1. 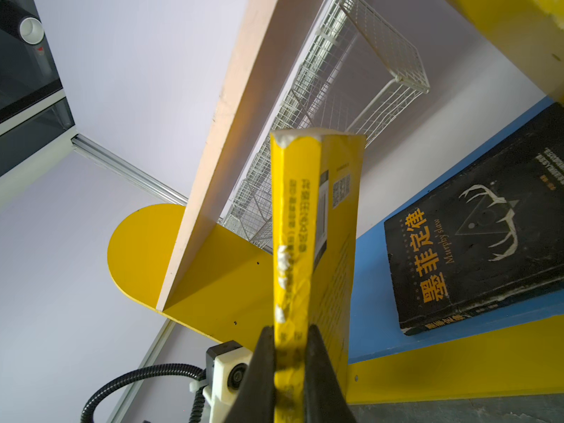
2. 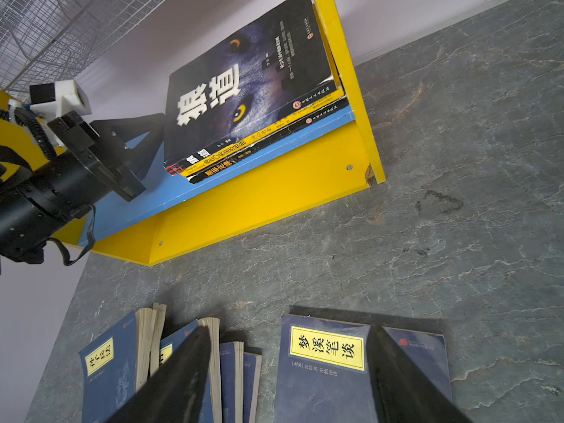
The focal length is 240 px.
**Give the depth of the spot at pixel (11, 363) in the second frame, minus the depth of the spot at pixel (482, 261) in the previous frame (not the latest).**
0.360m.

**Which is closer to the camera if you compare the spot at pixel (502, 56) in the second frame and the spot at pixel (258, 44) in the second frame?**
The spot at pixel (258, 44) in the second frame.

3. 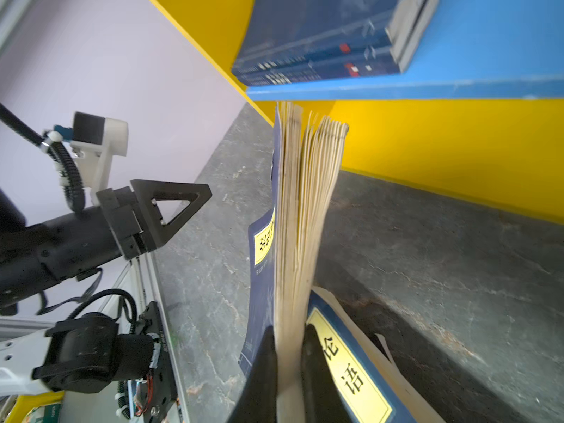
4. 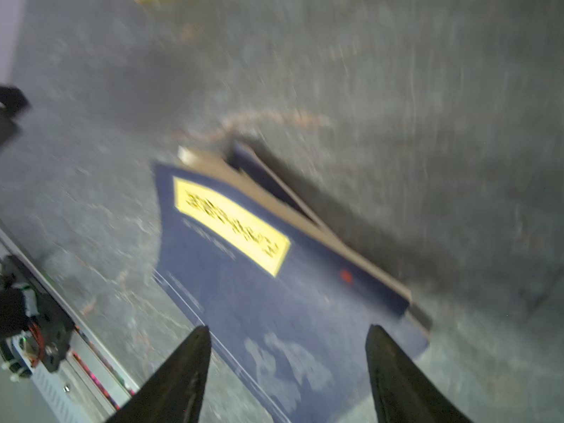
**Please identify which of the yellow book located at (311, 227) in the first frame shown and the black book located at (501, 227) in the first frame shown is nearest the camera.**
The yellow book.

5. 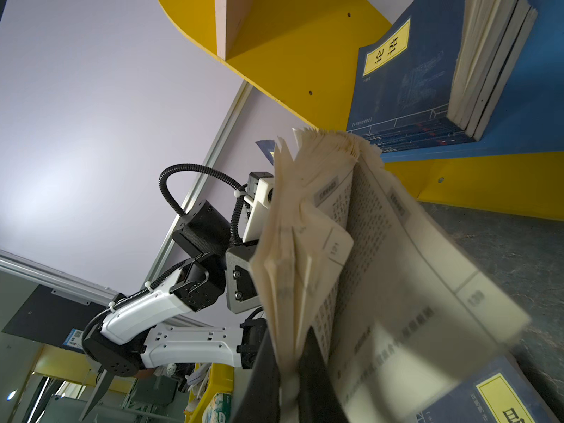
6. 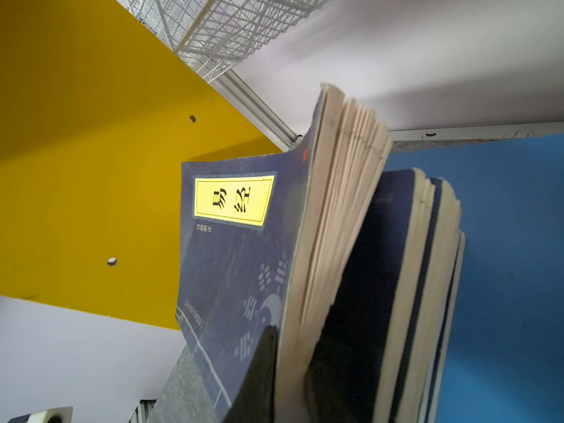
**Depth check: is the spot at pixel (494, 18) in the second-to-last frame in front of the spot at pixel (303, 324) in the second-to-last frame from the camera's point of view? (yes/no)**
No.

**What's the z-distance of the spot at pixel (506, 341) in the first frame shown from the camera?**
0.290m.

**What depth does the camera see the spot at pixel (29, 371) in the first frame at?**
0.581m.

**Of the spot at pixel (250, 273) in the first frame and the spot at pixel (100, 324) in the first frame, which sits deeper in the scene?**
The spot at pixel (100, 324) in the first frame.

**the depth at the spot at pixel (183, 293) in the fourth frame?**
0.217m.

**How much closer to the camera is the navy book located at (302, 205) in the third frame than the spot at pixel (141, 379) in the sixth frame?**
0.502m.

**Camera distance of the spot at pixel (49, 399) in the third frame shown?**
0.590m.

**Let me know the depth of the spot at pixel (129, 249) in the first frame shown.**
0.430m.

